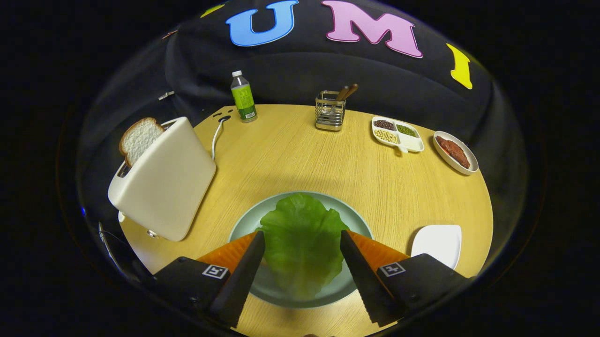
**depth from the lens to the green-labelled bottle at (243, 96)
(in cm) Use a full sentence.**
The camera sees the green-labelled bottle at (243, 96) at a depth of 40.8 centimetres.

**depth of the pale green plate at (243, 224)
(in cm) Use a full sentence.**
The camera sees the pale green plate at (243, 224) at a depth of 19.9 centimetres.

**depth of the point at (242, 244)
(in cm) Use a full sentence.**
The camera sees the point at (242, 244) at a depth of 11.5 centimetres.

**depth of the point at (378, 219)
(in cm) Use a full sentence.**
The camera sees the point at (378, 219) at a depth of 23.1 centimetres.

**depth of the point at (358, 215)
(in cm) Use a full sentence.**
The camera sees the point at (358, 215) at a depth of 20.7 centimetres.

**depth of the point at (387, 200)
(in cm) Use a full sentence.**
The camera sees the point at (387, 200) at a depth of 25.5 centimetres.

